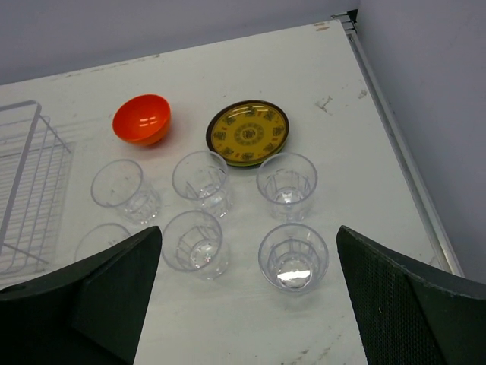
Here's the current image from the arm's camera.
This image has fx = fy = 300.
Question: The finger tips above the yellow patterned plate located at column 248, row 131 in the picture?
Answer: No.

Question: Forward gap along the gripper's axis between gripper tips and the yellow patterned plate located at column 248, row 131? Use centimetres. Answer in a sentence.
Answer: The forward offset of the yellow patterned plate from the gripper's fingertips along the gripper's pointing direction is 35.0cm.

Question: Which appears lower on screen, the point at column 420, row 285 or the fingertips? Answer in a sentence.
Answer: In the photo, the point at column 420, row 285 appears lower than the fingertips.

